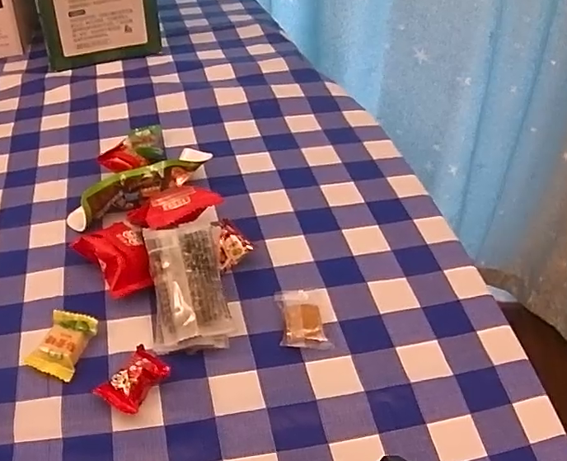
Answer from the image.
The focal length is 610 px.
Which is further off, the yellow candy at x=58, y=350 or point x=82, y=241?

point x=82, y=241

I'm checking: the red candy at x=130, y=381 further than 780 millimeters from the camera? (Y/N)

N

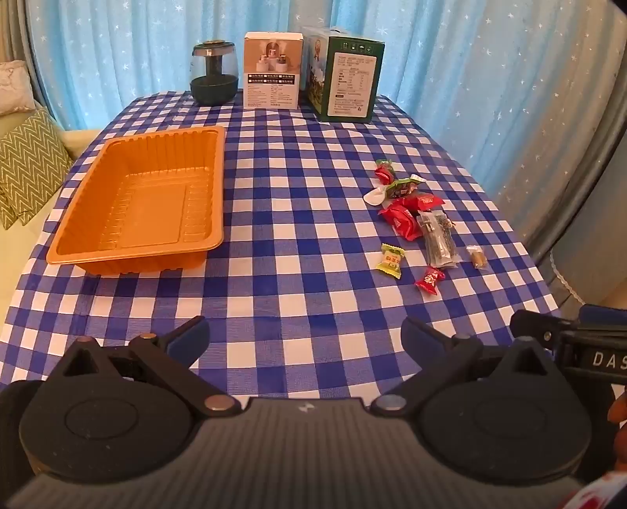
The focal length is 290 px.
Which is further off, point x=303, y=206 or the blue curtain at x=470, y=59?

blue curtain at x=470, y=59

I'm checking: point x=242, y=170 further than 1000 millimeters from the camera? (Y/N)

N

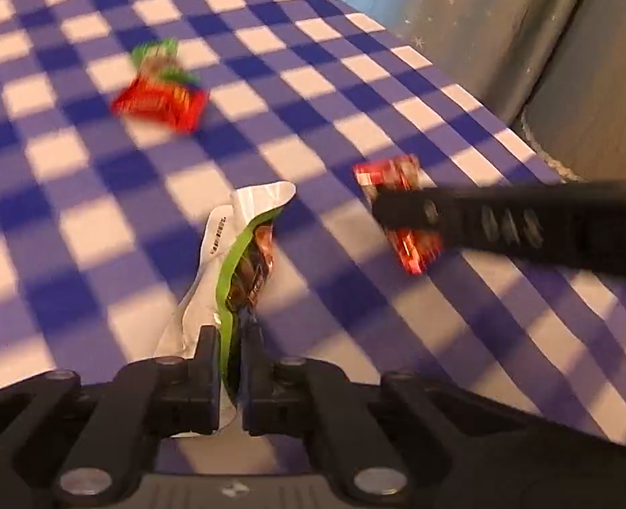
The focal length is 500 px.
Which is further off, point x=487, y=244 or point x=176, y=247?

point x=176, y=247

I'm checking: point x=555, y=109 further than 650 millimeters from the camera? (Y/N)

Y

